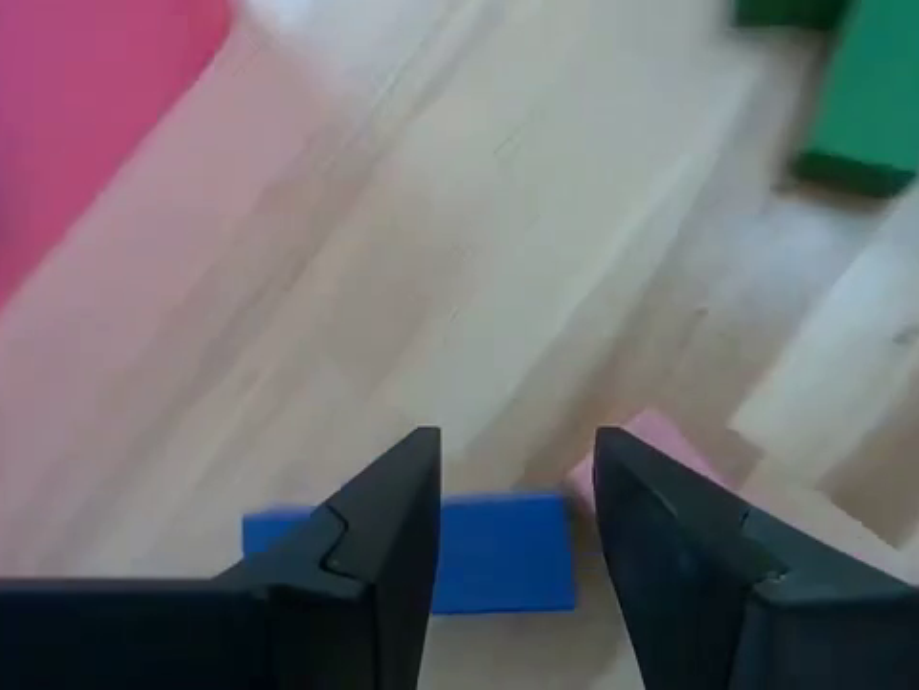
Suppose the blue block at x=504, y=547 is rotated so it points at the green block at x=904, y=39. Does it then point right or left in the camera's view?
A. right B. left
A
Which way would you flick the blue block at x=504, y=547, right or left from the camera's view, to widen its gap to the green block at x=904, y=39?
A. left B. right
A
